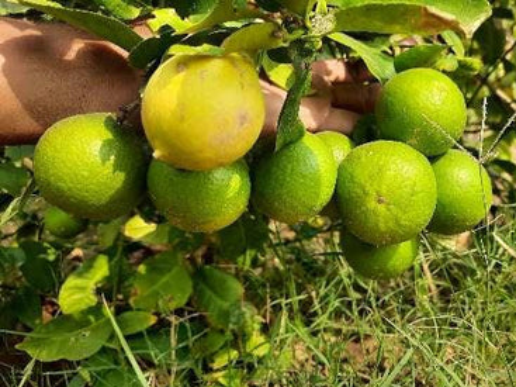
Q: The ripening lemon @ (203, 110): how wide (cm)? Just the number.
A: 5.3
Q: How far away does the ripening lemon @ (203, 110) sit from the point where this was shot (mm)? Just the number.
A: 496
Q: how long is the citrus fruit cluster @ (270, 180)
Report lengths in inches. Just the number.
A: 8.5
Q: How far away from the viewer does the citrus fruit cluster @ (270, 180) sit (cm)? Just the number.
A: 57.2
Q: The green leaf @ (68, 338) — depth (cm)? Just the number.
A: 68.6
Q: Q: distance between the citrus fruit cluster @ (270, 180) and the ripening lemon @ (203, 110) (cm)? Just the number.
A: 8.4
